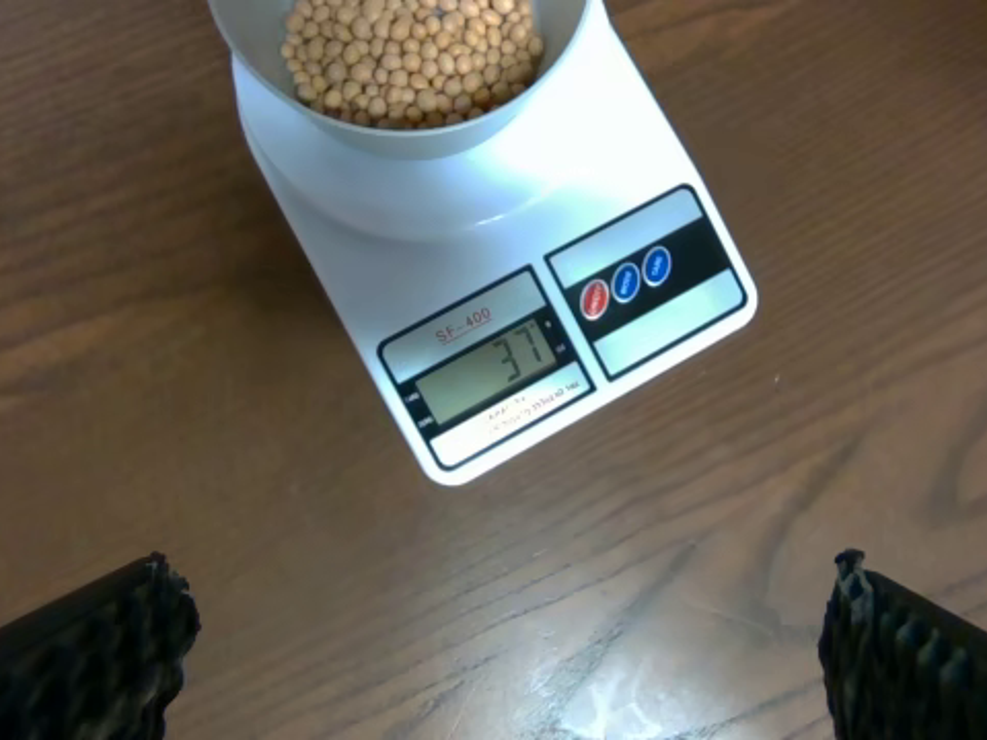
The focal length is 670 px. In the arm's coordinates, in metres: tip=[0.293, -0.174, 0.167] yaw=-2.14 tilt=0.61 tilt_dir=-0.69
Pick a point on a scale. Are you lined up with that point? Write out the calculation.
Scale: pixel (529, 266)
Where the gripper would land if lowered straight down: (473, 520)
Gap right in the image ≈ 0.019 m
Gap up in the image ≈ 0.098 m
Image right, in the arm's axes = (cos(yaw), sin(yaw)) = (cos(-2.14), sin(-2.14)) = (-0.539, -0.842)
Image up, in the arm's axes = (-sin(yaw), cos(yaw)) = (0.842, -0.539)
Move = gap right × image right + gap up × image up = 0.019 × (-0.539, -0.842) + 0.098 × (0.842, -0.539) = (0.072, -0.069) m
Goal = tip + move = (0.293, -0.174) + (0.072, -0.069) = (0.365, -0.243) m
Distance to move = √(0.072² + (-0.069)²) = 0.100 m
Lined up (within 0.02 m)? 0.100 ≥ 0.02, so no
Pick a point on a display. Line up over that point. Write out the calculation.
Display: pixel (515, 356)
Where the gripper would land if lowered straight down: (473, 520)
Gap right in the image ≈ 0.014 m
Gap up in the image ≈ 0.063 m
Image right, in the arm's axes = (cos(yaw), sin(yaw)) = (cos(-2.14), sin(-2.14)) = (-0.539, -0.842)
Image up, in the arm's axes = (-sin(yaw), cos(yaw)) = (0.842, -0.539)
Move = gap right × image right + gap up × image up = 0.014 × (-0.539, -0.842) + 0.063 × (0.842, -0.539) = (0.045, -0.046) m
Goal = tip + move = (0.293, -0.174) + (0.045, -0.046) = (0.338, -0.220) m
Distance to move = √(0.045² + (-0.046)²) = 0.064 m
Lined up to begin with (within 0.02 m)? 0.064 ≥ 0.02, so no
